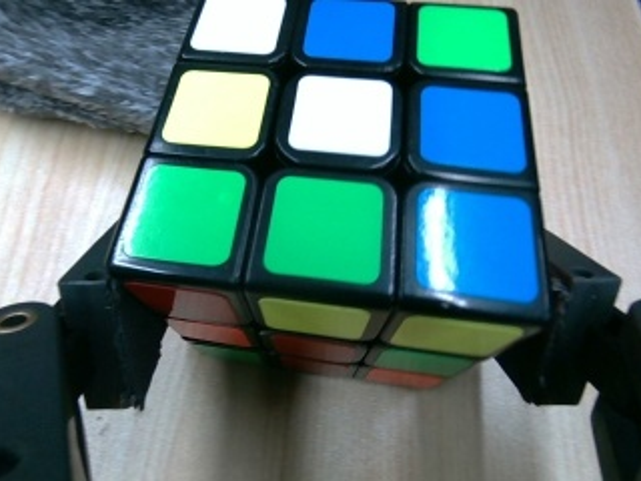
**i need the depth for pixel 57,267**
114 millimeters or so.

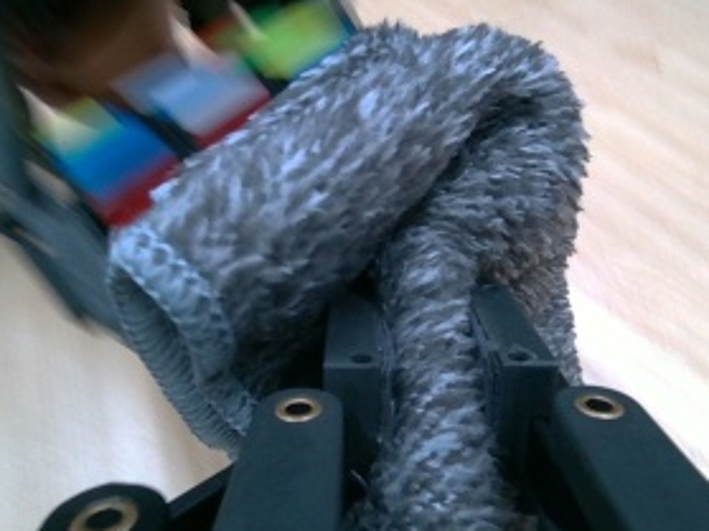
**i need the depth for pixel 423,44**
94 millimeters or so.

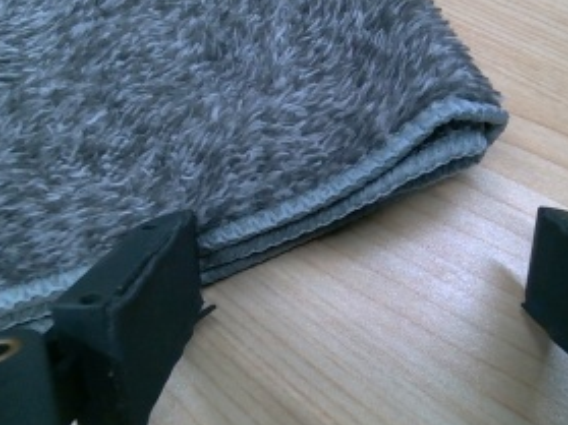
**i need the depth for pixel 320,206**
95 millimeters or so.

